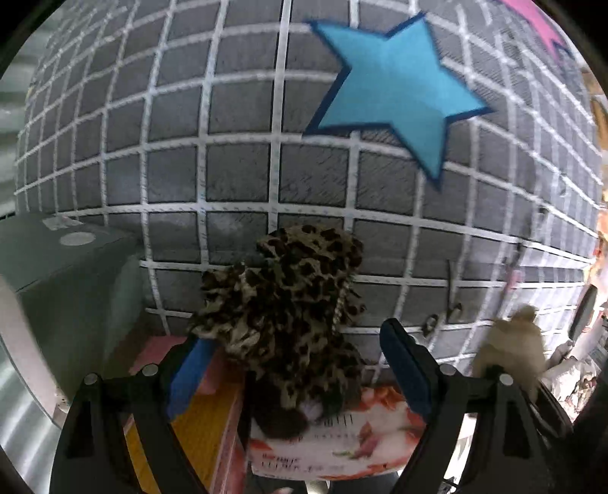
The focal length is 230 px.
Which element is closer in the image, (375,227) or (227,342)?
(227,342)

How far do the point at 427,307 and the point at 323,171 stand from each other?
0.12 meters

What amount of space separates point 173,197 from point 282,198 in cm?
6.6

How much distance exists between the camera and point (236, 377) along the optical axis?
0.503 ft

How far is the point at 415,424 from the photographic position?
0.13 meters

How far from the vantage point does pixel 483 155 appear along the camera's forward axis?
0.11m

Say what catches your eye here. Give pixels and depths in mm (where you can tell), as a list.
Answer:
- blue star (395,87): 98 mm
- white grid (204,140): 111 mm
- grey box (65,277)
- floral box (342,437): 121 mm

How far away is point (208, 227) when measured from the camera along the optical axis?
12.8cm

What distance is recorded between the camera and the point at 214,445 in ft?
0.32

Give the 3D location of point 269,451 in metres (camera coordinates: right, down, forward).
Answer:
(-0.018, 0.125, 0.113)

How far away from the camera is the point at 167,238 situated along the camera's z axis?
0.13 meters

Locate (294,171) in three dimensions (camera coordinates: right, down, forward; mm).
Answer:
(-2, -46, 118)

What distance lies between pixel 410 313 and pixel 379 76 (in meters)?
0.15

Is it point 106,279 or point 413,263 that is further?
point 413,263

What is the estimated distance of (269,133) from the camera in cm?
11.0

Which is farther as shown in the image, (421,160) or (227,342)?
(421,160)

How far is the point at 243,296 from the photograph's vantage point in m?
0.10

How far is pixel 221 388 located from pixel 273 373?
6.9 cm
